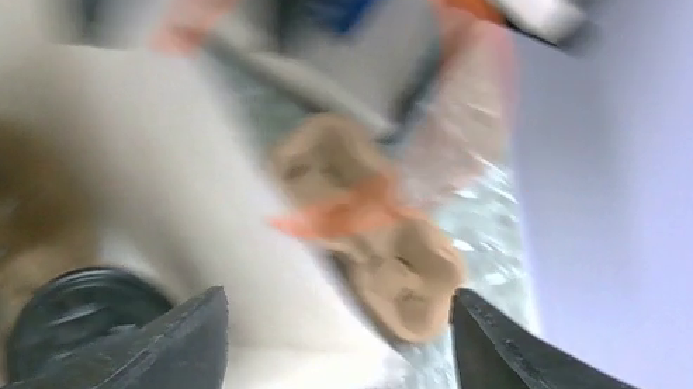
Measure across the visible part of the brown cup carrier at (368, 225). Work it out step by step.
Actual span ≈ 21.5 cm
Opposite edges: (295, 131), (446, 326)
Apparent span = √((446 − 295)² + (326 − 131)²) = 247 px
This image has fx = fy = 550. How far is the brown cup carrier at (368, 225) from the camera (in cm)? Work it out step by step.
Distance from the camera = focal length × actual span ÷ apparent span = 550 × 21.5 ÷ 247 = 47.9 cm
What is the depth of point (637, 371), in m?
0.538
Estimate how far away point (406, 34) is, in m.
0.556
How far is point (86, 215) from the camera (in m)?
0.377
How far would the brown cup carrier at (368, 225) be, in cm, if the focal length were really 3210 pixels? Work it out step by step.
Distance from the camera = focal length × actual span ÷ apparent span = 3210 × 21.5 ÷ 247 = 279.4 cm
